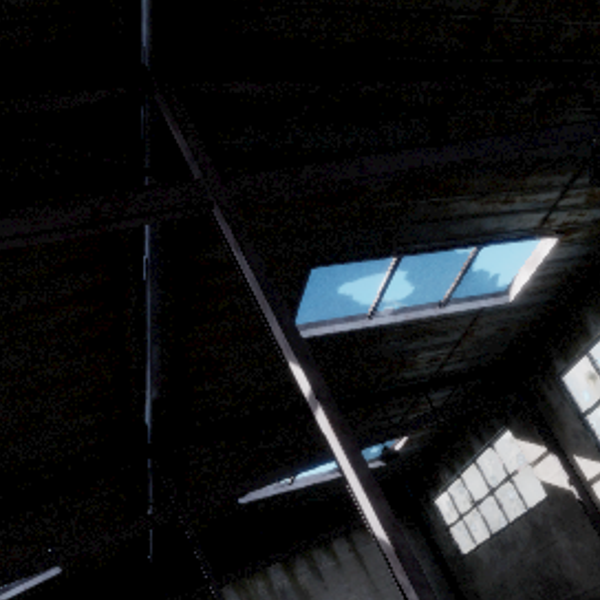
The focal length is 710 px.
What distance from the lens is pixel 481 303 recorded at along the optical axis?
12.8 meters

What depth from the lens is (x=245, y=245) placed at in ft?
19.0

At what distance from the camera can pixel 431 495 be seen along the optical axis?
68.0ft

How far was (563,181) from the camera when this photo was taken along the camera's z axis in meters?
10.2

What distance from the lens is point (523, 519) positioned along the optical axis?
1652cm

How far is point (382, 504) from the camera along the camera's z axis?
4739 mm
